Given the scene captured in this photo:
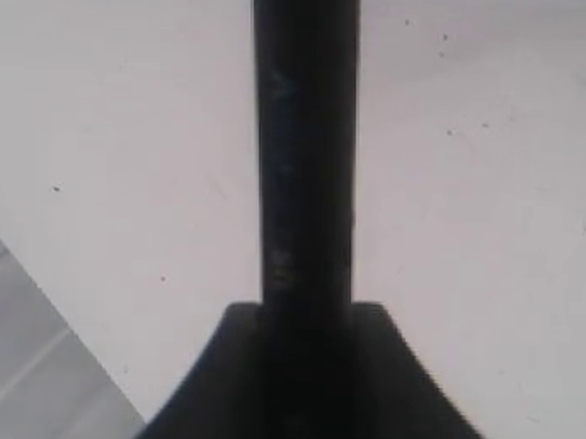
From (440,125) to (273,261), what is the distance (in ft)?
0.28

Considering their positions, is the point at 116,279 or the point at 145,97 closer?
the point at 145,97

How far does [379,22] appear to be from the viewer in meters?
0.17

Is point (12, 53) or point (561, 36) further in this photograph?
point (12, 53)

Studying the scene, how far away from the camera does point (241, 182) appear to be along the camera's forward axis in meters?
0.22

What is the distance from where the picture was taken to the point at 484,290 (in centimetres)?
19.4

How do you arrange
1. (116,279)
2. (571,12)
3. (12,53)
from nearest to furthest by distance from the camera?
1. (571,12)
2. (12,53)
3. (116,279)

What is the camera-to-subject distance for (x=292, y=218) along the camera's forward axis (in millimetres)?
91

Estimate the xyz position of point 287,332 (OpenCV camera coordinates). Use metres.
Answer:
(-0.001, 0.013, 0.098)

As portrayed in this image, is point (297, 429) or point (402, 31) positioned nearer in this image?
point (297, 429)

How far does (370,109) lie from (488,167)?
2.8 centimetres

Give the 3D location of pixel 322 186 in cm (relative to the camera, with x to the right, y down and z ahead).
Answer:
(0.3, -0.4, 9.0)

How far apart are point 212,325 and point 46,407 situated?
0.15 meters

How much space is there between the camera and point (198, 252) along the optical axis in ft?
0.84

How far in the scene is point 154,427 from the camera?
86mm

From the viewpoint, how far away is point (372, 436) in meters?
0.09

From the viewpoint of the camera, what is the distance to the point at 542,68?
150 mm

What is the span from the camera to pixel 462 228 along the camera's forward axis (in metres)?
0.19

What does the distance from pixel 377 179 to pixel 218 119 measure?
46mm

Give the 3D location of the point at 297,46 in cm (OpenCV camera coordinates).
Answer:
(0.0, -1.7, 8.2)

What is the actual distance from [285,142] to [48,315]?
0.33 meters

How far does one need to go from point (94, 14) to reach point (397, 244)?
0.10 m

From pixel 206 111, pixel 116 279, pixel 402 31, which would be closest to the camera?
pixel 402 31
